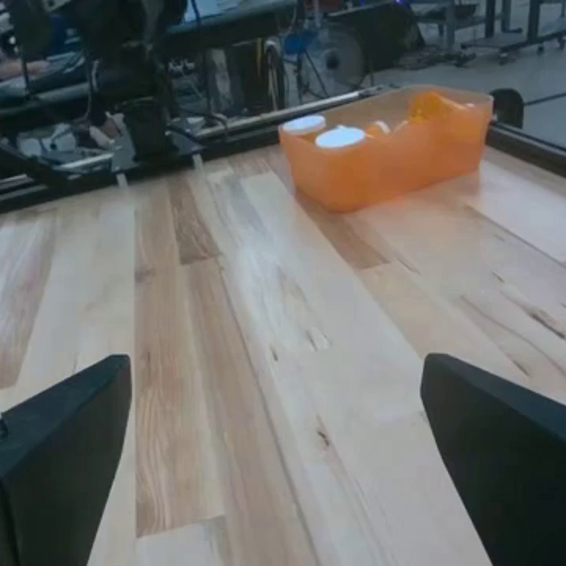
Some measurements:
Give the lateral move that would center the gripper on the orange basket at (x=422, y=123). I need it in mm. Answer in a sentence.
The lateral offset of the orange basket at (x=422, y=123) from the gripper fingertips is 167 mm right.
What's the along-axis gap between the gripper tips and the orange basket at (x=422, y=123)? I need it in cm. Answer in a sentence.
In the pointing direction, the distance still to close between the jaws and the orange basket at (x=422, y=123) is 39.8 cm.
